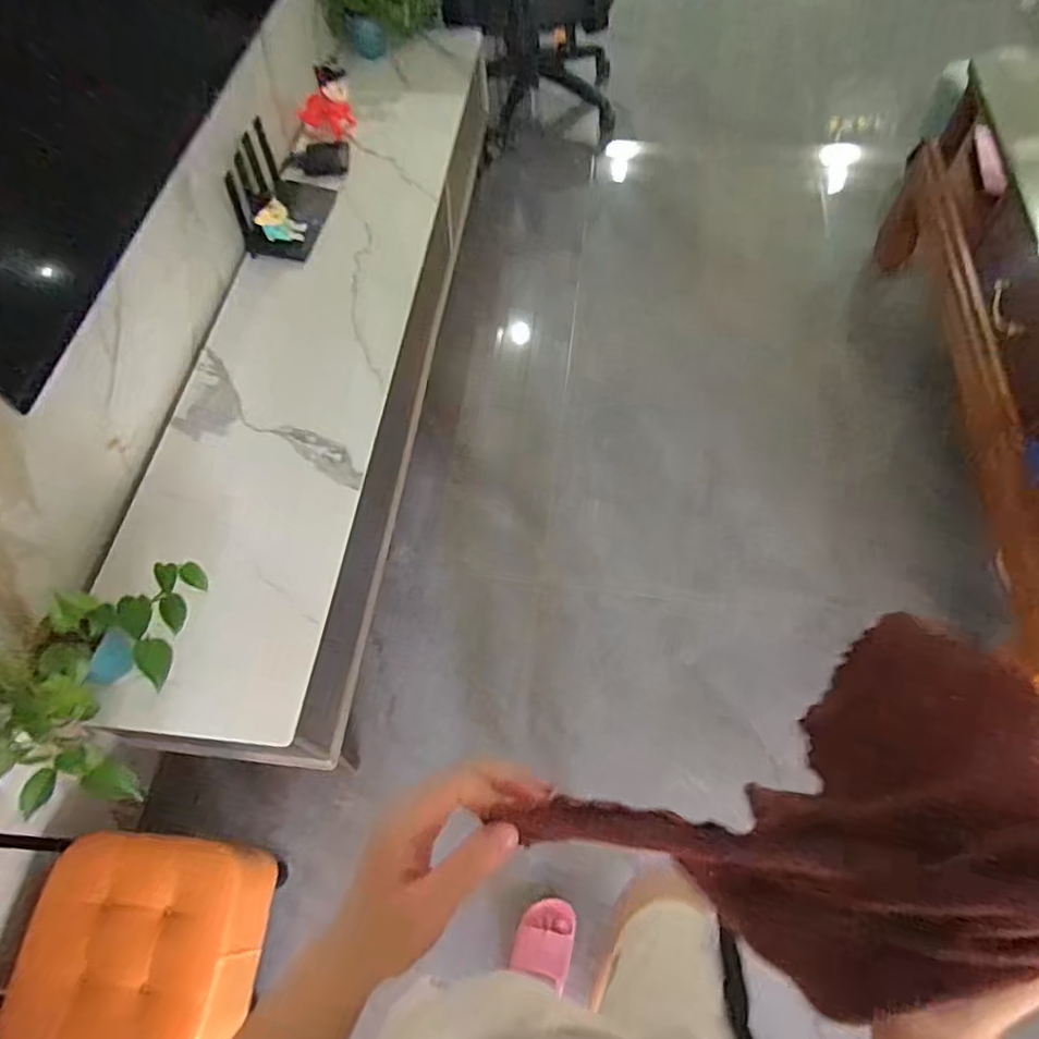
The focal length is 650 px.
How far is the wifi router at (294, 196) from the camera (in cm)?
138.2
